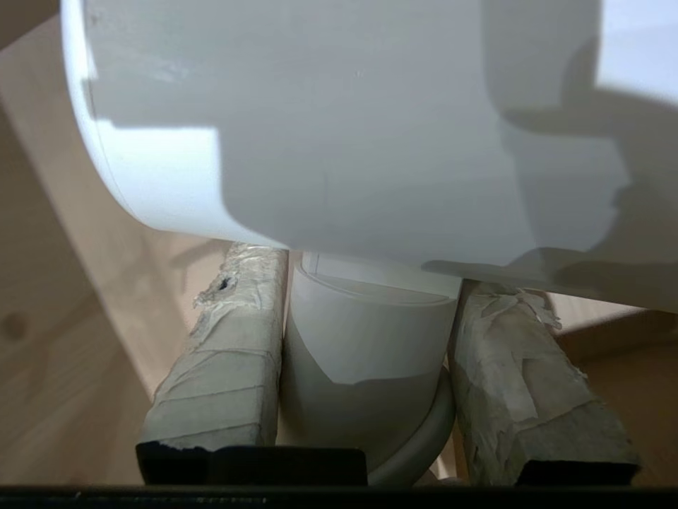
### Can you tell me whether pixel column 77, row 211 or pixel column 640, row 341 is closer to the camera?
Pixel column 640, row 341

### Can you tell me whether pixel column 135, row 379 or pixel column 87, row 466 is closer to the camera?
Pixel column 87, row 466

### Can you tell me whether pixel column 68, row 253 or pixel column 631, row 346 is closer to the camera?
Pixel column 631, row 346

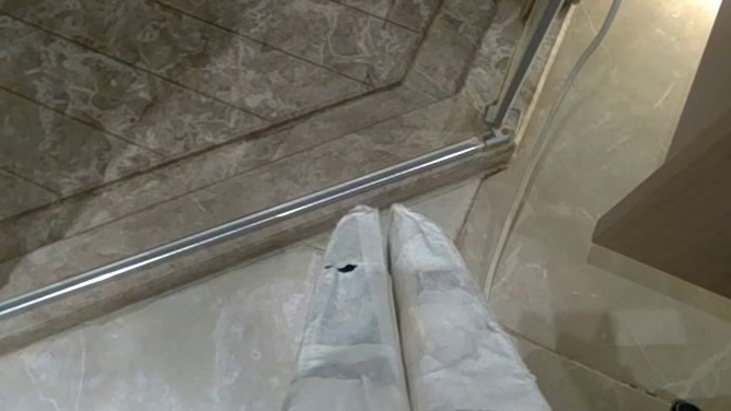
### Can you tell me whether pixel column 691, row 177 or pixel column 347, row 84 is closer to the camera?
Pixel column 691, row 177

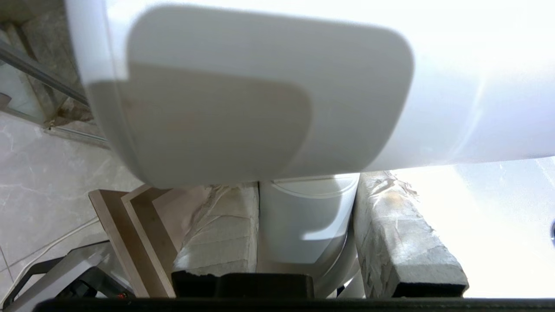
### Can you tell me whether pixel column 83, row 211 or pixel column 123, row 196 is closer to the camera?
Pixel column 123, row 196

